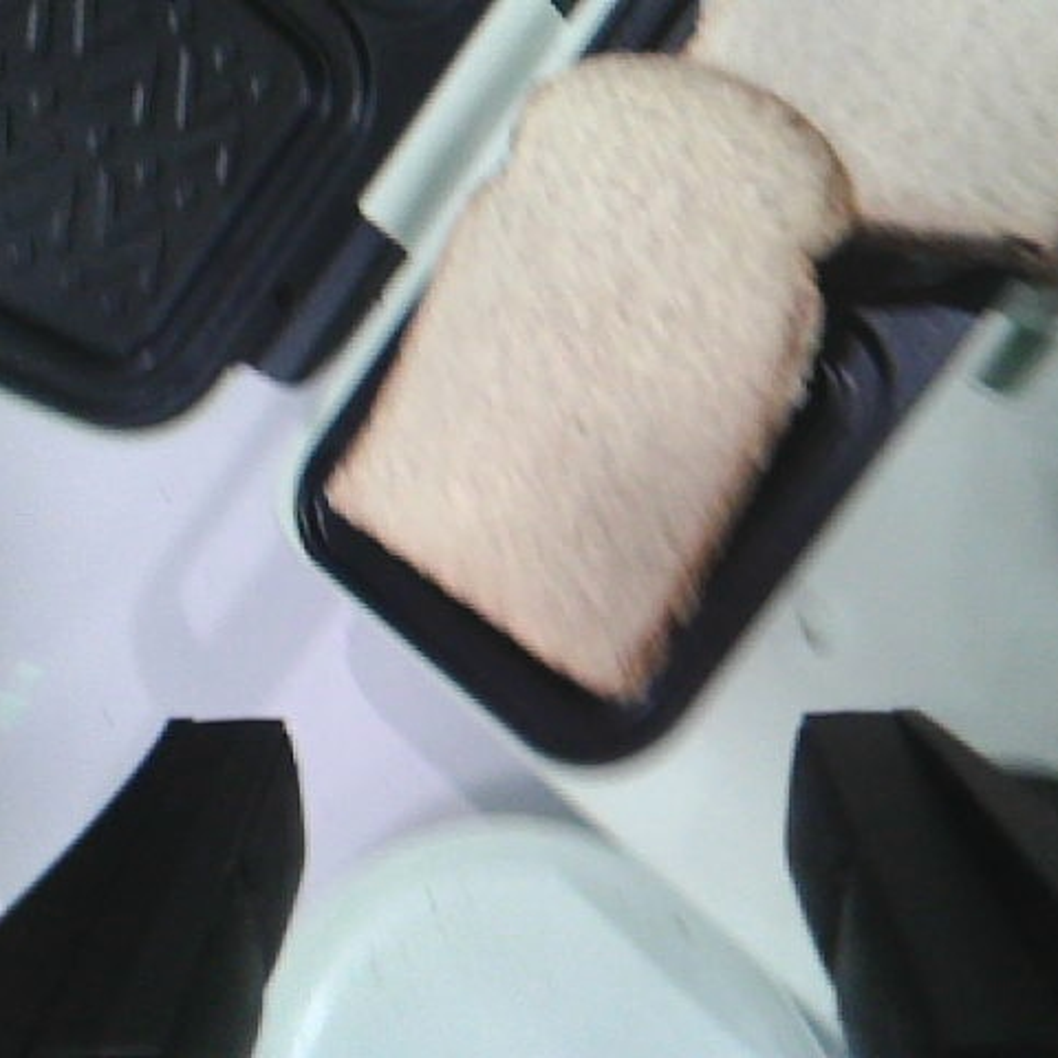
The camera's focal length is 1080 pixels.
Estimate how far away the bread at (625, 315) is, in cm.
25.3
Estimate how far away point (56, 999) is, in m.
0.073
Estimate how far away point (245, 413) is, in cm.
40.0
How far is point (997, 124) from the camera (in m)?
0.231
